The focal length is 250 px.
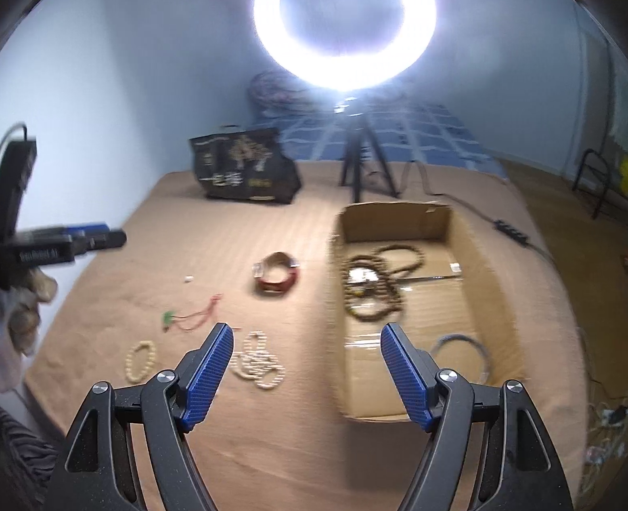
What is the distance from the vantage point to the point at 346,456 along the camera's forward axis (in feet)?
0.562

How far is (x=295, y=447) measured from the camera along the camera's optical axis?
0.182 metres

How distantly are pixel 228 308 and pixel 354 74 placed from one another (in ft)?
1.220

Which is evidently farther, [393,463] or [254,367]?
[254,367]

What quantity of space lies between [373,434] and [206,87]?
1.114 meters

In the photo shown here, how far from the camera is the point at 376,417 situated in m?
0.191

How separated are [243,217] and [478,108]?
1635mm

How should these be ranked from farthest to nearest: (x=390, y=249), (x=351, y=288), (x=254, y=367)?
1. (x=390, y=249)
2. (x=351, y=288)
3. (x=254, y=367)

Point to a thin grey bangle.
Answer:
[461, 352]

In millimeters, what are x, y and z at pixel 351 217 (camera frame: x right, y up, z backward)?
(51, 52, -335)

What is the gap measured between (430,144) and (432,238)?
491 millimetres

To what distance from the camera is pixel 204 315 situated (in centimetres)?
30.5

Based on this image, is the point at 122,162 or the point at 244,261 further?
the point at 122,162

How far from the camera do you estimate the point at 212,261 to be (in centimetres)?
38.0

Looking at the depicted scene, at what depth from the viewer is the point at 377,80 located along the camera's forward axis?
27.8 cm

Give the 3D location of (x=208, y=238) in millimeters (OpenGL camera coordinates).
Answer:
(-194, 33, -426)

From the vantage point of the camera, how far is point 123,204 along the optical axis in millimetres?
535

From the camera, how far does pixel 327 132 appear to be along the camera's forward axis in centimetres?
80.5
